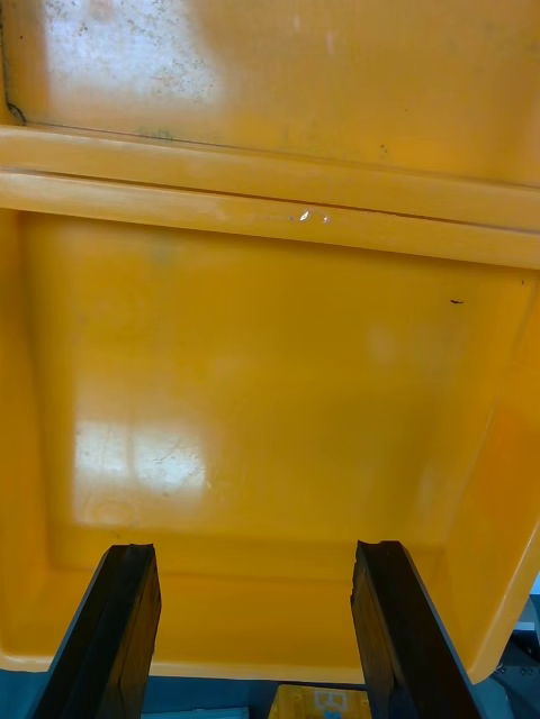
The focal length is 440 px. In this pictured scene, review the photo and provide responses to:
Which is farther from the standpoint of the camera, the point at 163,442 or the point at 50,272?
the point at 163,442

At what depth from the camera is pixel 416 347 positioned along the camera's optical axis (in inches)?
10.96

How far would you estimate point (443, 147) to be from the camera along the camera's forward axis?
0.771ft

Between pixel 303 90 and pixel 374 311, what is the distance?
5.01 inches

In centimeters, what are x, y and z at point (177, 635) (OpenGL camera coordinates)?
(-5.8, -20.4, -31.2)

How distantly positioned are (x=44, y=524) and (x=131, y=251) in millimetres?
217

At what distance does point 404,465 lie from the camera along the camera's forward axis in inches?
12.30

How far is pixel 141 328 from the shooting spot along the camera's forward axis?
0.269m

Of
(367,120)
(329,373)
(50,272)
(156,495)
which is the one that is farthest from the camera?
(156,495)

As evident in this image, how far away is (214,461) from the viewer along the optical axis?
30.7 cm

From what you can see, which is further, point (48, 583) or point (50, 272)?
point (48, 583)

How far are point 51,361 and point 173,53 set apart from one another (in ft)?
0.615

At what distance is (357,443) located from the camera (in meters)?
0.304

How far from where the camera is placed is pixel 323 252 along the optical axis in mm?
254

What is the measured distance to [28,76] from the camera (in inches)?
8.60

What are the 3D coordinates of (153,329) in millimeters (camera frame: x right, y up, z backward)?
(-64, 12, -269)

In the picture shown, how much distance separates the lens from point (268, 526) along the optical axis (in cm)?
33.0

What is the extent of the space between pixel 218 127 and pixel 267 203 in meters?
0.077

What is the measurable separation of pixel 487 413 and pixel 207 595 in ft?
0.806

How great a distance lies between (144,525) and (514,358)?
0.282m

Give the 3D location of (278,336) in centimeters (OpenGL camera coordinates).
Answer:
(1.2, 0.7, -27.3)

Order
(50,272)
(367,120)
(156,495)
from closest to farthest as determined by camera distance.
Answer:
(367,120) → (50,272) → (156,495)

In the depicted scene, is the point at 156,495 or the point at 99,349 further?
the point at 156,495
